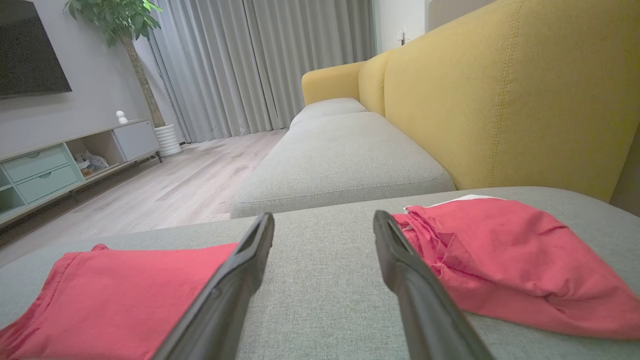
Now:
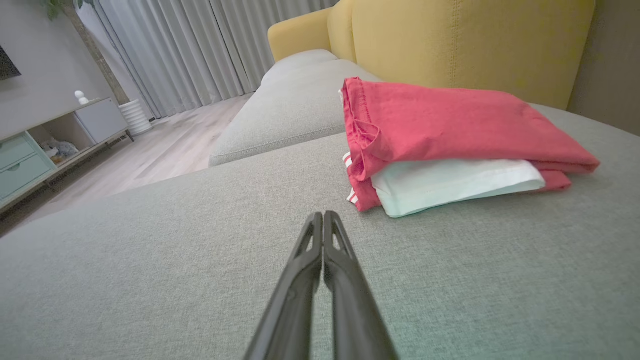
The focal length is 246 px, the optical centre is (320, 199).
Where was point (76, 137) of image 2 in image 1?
[109, 153]
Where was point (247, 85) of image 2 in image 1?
[276, 121]
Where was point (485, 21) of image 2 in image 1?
[533, 104]
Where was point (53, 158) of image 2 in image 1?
[83, 170]
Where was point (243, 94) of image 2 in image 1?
[271, 129]
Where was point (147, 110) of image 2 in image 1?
[179, 135]
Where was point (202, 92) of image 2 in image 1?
[233, 124]
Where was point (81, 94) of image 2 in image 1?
[122, 114]
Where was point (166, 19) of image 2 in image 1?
[211, 57]
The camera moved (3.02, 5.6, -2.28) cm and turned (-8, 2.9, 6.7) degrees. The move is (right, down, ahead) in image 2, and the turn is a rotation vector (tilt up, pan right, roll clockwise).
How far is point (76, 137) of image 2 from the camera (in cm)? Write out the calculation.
In image 1: (109, 153)
Lens distortion: too large to triangulate
Depth by eye ~ 211.9 cm
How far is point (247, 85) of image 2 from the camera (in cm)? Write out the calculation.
In image 1: (276, 121)
Lens distortion: small
Corrected for the turn = (276, 121) rotated by (8, -2.9, -6.7) degrees = (249, 87)
Shift in x = 249 - 247 = 2 px, too small to triangulate
Depth by eye ~ 338.9 cm
